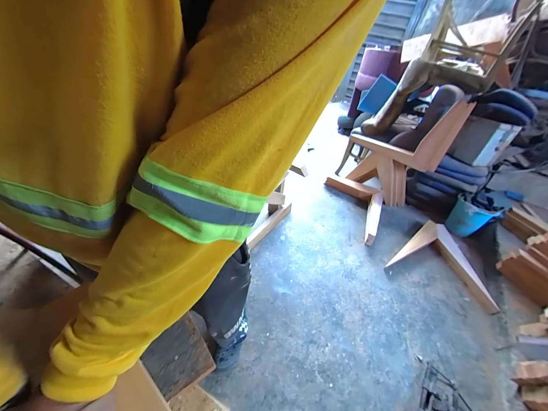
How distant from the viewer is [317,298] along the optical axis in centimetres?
123.6

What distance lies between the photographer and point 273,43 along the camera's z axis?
0.369 ft

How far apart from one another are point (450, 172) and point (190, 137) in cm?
211.6

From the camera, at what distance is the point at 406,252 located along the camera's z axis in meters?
1.430

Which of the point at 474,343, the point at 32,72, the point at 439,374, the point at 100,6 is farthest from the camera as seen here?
the point at 474,343

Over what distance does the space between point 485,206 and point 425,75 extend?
97.9 cm

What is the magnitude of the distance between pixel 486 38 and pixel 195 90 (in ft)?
8.338

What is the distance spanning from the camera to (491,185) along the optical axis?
1882mm

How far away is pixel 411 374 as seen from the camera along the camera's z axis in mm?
1010

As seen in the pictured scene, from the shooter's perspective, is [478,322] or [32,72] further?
[478,322]

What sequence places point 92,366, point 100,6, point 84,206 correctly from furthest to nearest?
point 92,366 > point 84,206 > point 100,6

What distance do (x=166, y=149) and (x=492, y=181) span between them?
8.310ft

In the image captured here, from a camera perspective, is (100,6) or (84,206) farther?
(84,206)

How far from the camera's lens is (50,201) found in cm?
18.3

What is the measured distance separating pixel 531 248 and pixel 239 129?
1625 mm

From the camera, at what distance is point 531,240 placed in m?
1.139

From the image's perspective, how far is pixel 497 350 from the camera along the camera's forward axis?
105.2 cm

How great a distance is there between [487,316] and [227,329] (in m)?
1.344

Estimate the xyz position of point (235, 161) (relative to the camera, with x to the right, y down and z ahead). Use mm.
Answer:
(-26, -30, 157)

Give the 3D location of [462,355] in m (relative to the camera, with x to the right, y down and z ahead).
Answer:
(0.855, 0.683, 1.051)

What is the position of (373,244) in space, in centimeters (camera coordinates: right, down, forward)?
(65.5, 25.6, 152.1)

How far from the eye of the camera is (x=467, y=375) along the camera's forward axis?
39.00 inches

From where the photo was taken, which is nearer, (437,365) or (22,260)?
(22,260)
